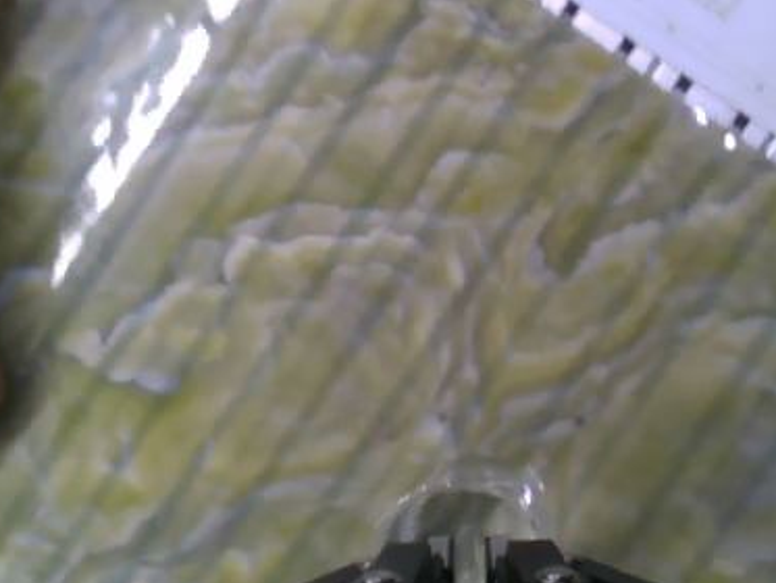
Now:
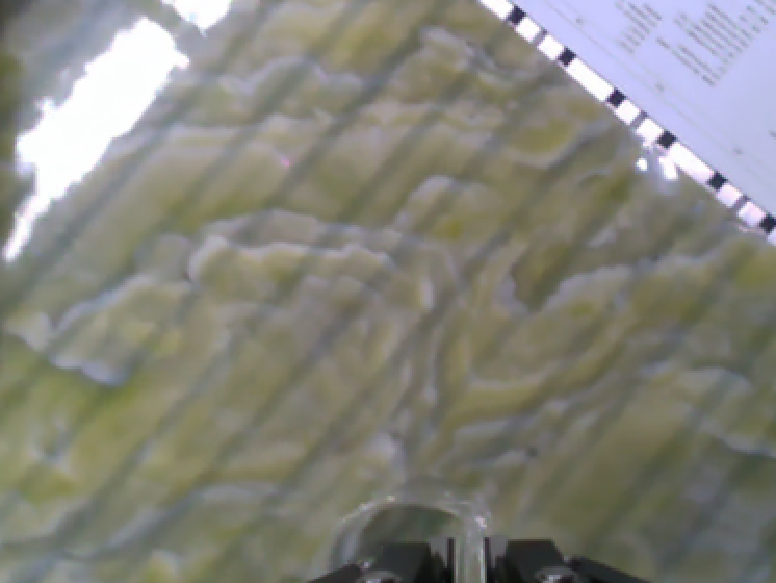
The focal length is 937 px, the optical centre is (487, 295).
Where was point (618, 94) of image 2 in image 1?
[629, 42]
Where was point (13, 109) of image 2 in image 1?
[38, 130]
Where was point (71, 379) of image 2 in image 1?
[127, 392]
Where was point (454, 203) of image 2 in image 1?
[473, 176]
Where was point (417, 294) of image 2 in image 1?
[447, 273]
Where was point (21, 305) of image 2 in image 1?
[71, 323]
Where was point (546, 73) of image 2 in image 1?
[552, 29]
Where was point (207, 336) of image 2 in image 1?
[247, 336]
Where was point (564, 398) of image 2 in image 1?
[605, 364]
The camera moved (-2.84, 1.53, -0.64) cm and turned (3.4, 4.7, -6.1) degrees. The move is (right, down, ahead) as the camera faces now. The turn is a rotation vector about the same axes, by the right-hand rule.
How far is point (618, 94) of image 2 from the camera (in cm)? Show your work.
Match in image 1: (629, 42)
Lens distortion: small
With the camera's turn undone = (629, 42) rotated by (-3.4, -4.7, 6.1) degrees = (572, 115)
Disparity in x = 572 - 618 = -46 px
Pixels from centre = 572 - 487 = 85 px
Depth = (focal length × move right - pixels from centre × move ahead) / disparity = (937 × (-2.84) - 85 × (-0.64)) / (-46) = (-2661.08 - (-54.4)) / (-46) = -2606.68 / (-46) = 56.7 cm
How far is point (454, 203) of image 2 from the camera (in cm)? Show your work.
Match in image 1: (473, 176)
Lens distortion: small
With the camera's turn undone = (473, 176) rotated by (-3.4, -4.7, 6.1) degrees = (406, 227)
Disparity in x = 406 - 454 = -48 px
Pixels from centre = 406 - 487 = -81 px
Depth = (focal length × move right - pixels from centre × move ahead) / disparity = (937 × (-2.84) - (-81) × (-0.64)) / (-48) = (-2661.08 - 51.84) / (-48) = -2712.92 / (-48) = 56.5 cm
